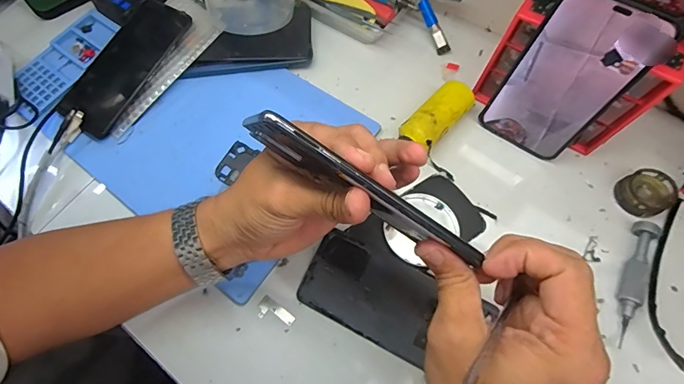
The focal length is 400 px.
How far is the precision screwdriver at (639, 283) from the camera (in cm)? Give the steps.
Opposite edges: (648, 220), (619, 347)
Real span across the view ≈ 10.7 cm
Span in the image = sqrt((648 - 619)^2 + (347 - 220)^2) = 130 px
Distance from the camera = focal length * real span / span in the image = 400 * 10.7 / 130 = 32.9 cm
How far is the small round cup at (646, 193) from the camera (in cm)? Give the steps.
Opposite edges: (613, 192), (678, 192)
Real span across the view ≈ 5.9 cm
Span in the image = 678 - 613 = 65 px
Distance from the camera = focal length * real span / span in the image = 400 * 5.9 / 65 = 36.3 cm
